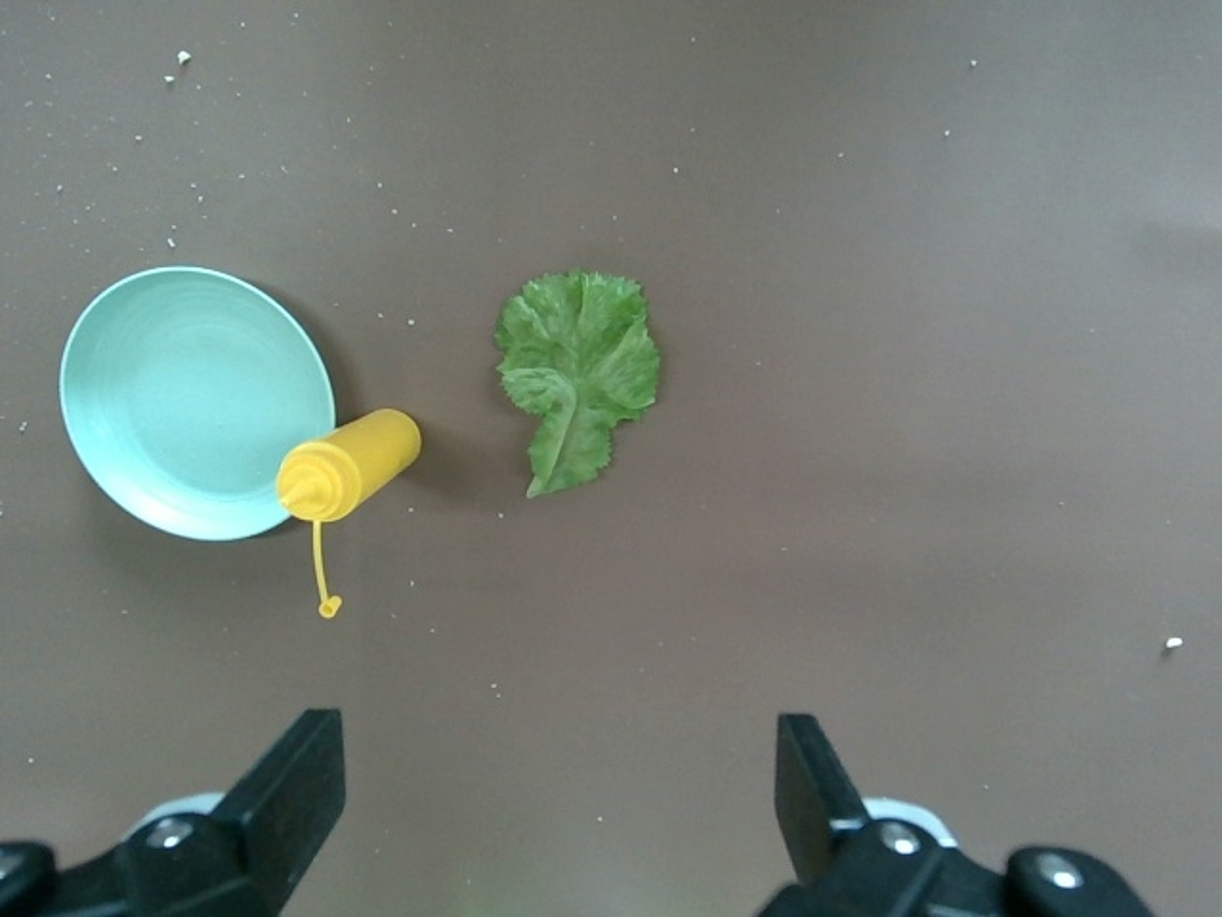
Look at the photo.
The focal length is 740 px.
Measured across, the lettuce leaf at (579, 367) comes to 11.0 cm.
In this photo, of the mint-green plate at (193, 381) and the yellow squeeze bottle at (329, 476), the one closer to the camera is the yellow squeeze bottle.
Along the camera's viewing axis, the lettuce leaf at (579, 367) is 53.1 cm out.
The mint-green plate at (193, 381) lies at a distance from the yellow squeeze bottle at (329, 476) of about 21.7 cm.
